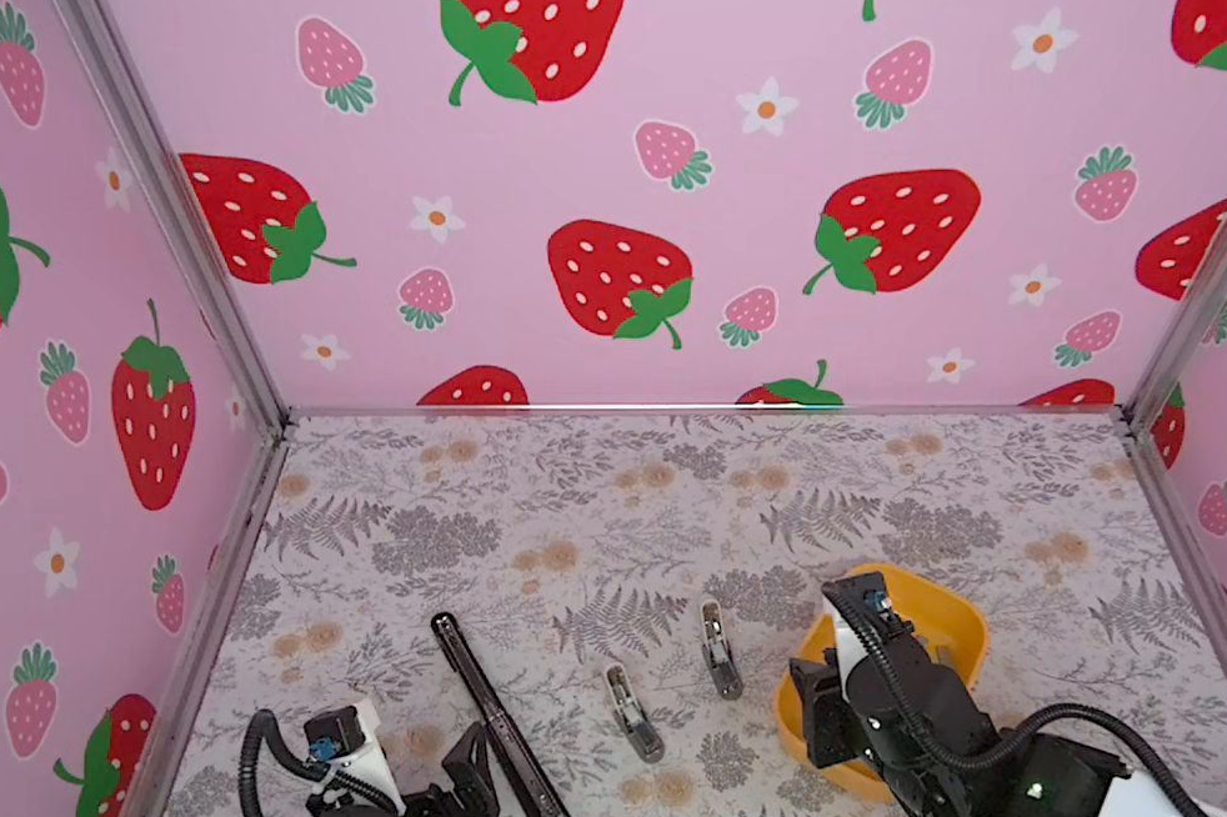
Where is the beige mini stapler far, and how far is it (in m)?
(717, 651), 0.987 m
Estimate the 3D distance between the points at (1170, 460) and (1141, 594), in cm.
26.9
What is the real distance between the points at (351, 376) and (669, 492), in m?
0.463
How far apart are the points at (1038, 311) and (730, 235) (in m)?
0.412
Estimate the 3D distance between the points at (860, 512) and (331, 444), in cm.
69.4
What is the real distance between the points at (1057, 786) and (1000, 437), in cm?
74.6
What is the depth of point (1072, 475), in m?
1.178
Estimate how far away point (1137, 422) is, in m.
1.262
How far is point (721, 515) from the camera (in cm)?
113.2
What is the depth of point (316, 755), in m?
0.641
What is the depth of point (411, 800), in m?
0.679
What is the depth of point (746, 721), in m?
0.956
